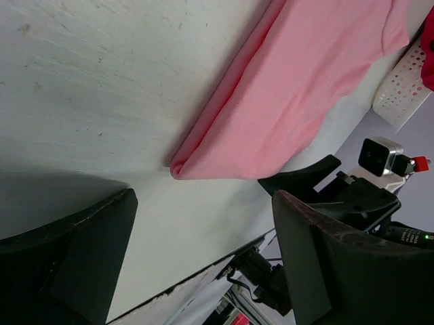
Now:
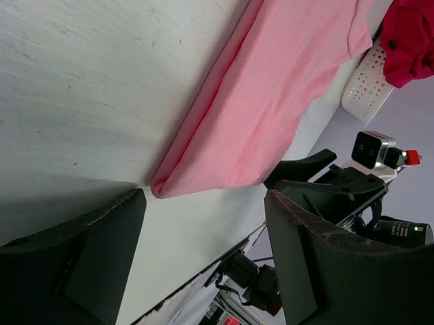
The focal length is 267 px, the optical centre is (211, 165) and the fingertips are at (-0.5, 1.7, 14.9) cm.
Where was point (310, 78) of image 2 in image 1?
[338, 74]
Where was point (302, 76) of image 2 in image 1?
[329, 70]
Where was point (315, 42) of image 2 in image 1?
[345, 36]
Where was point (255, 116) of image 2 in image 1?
[278, 107]
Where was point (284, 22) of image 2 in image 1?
[312, 12]
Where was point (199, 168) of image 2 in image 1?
[218, 154]
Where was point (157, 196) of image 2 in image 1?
[175, 177]
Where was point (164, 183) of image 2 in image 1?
[182, 165]
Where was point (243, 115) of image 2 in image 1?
[265, 105]
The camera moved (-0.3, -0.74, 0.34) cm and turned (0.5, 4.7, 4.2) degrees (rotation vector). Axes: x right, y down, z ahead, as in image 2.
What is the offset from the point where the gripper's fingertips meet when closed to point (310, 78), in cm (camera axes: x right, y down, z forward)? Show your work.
In image 1: (338, 74)
Lens distortion: small
Corrected for the turn = (338, 74) rotated by (-0.5, -4.7, -4.2) degrees = (305, 72)
Disparity in y = 72 - 78 = -6 px, too small to triangulate
Depth ≈ 25.2 cm
Right of the camera = (x - centre x) · depth / focal length = (310 - 211) · 25.2 / 267 = 9.3 cm
Down from the camera = (y - centre y) · depth / focal length = (78 - 165) · 25.2 / 267 = -8.2 cm
Offset = (right, down, depth) - fingertips = (9.3, -8.2, 25.2) - (-0.5, 1.7, 14.9) = (9.8, -9.9, 10.3) cm
Would the fingertips close on that exact spot? no
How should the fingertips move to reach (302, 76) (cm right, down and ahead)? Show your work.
In image 1: (329, 70)
Lens distortion: small
Corrected for the turn = (329, 70) rotated by (-0.5, -4.7, -4.2) degrees = (297, 68)
Disparity in y = 68 - 76 = -8 px, too small to triangulate
Depth ≈ 23.2 cm
Right of the camera = (x - centre x) · depth / focal length = (302 - 211) · 23.2 / 267 = 7.9 cm
Down from the camera = (y - centre y) · depth / focal length = (76 - 165) · 23.2 / 267 = -7.7 cm
Offset = (right, down, depth) - fingertips = (7.9, -7.7, 23.2) - (-0.5, 1.7, 14.9) = (8.4, -9.4, 8.3) cm
Would the fingertips close on that exact spot? no
